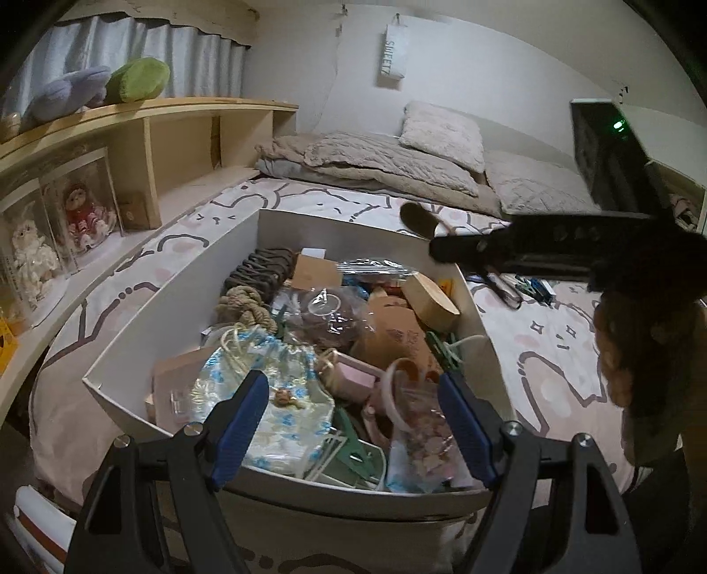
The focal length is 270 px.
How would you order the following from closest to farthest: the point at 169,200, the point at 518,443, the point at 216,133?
1. the point at 518,443
2. the point at 169,200
3. the point at 216,133

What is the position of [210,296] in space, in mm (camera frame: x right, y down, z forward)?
(-146, -7, 257)

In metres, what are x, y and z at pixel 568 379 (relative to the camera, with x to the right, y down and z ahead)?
(0.324, 0.113, 0.298)

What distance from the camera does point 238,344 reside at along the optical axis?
0.180m

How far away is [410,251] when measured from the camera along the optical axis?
0.351 meters

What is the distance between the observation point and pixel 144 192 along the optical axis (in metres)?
0.400

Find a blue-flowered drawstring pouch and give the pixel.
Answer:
[274, 398]

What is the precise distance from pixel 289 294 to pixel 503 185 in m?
1.066

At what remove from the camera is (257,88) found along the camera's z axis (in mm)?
1031

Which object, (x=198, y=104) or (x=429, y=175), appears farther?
(x=429, y=175)

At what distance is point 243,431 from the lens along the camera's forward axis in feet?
0.278

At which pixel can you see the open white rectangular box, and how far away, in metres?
[212, 283], 0.257 metres

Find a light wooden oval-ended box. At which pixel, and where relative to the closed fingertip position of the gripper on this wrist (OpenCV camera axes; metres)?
[431, 300], offset (0.077, -0.037, 0.122)

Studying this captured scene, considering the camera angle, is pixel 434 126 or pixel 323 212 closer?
pixel 323 212

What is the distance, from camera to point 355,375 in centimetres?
18.3

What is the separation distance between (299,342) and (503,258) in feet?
0.517

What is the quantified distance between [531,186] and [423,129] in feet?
1.685

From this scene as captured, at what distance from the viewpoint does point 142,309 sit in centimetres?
15.0

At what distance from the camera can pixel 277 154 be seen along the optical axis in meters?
0.878

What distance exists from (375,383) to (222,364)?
10.7 cm
